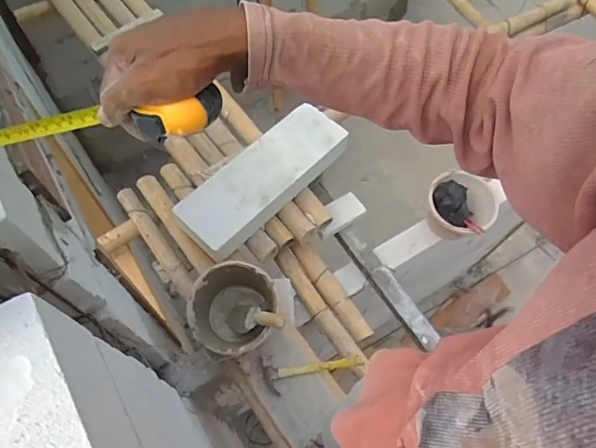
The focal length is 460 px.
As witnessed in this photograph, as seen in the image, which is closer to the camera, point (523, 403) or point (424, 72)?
point (523, 403)

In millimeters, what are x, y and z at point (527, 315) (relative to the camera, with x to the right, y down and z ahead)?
(141, 56, 284)

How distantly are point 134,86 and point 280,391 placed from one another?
1067 millimetres

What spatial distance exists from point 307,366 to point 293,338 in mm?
82

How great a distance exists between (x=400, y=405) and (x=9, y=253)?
0.518m

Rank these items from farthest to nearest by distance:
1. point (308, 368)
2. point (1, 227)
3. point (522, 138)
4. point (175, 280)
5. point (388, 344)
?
point (388, 344), point (175, 280), point (308, 368), point (1, 227), point (522, 138)

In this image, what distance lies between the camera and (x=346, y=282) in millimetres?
1538

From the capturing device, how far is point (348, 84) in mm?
360

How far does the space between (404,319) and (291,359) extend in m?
0.407

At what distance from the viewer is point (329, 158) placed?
1496 millimetres

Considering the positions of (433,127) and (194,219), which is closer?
(433,127)

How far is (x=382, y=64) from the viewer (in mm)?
347

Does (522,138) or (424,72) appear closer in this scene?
(522,138)

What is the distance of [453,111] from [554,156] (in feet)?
0.288

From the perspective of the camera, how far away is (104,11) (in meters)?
1.774

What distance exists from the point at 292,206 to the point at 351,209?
8.57 inches

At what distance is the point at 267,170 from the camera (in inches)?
56.02

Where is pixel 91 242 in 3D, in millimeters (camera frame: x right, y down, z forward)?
(-467, 42, 1043)

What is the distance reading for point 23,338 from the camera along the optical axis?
49.2 centimetres

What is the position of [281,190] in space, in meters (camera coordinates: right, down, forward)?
(-0.050, -0.103, 1.430)

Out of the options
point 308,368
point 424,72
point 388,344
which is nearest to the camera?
point 424,72

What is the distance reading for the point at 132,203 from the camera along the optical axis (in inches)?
57.93

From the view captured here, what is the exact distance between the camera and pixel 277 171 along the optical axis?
1439 mm
